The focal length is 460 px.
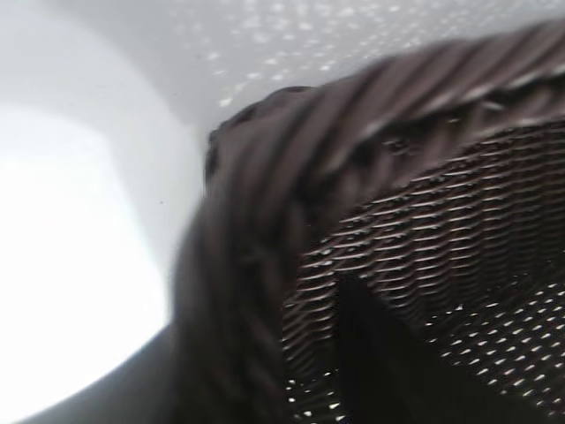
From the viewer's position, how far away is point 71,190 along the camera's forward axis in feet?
0.554

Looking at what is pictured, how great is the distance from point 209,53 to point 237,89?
17 mm

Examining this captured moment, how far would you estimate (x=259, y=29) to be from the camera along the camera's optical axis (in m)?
0.170

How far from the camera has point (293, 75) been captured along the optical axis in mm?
183

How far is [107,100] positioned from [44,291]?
0.260ft

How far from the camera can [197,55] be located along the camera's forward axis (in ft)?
0.542

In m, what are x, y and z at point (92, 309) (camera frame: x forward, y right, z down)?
(0.189, -0.081, 0.045)

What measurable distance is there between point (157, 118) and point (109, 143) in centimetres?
1.9

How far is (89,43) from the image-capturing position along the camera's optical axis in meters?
0.154

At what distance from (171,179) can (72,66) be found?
0.171 feet

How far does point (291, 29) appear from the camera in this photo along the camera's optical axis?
174 millimetres

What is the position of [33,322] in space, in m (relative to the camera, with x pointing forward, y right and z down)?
(0.181, -0.101, 0.048)

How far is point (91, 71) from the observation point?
0.513 ft

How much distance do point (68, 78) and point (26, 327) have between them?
99 millimetres

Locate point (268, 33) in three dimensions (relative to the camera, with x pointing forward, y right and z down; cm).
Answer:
(17.2, -0.7, -6.3)

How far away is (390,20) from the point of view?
19.1cm

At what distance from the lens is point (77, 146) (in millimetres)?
164

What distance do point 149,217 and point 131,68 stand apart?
0.190 ft
